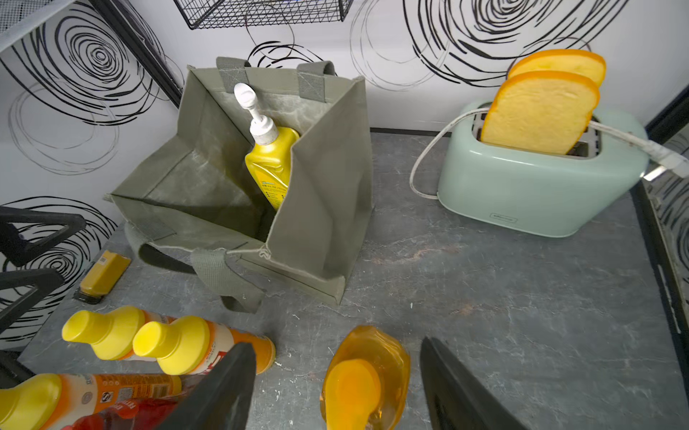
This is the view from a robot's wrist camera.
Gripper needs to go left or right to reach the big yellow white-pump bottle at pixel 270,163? left
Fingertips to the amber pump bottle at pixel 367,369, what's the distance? ~8.0 centimetres
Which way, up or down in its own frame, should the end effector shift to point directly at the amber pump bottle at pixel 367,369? down
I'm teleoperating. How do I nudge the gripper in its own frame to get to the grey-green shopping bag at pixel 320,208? left: 2.4 centimetres, down: 4.4 centimetres and forward: 21.5 centimetres
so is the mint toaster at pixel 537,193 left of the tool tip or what no
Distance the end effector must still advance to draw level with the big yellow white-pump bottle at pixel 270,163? ~27.6 centimetres
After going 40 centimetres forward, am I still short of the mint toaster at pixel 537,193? no
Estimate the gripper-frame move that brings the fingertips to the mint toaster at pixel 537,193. right: 28.4 centimetres, down: 4.1 centimetres and forward: 26.1 centimetres
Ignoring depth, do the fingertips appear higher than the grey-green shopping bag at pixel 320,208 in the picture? no
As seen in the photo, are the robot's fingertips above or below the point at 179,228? below
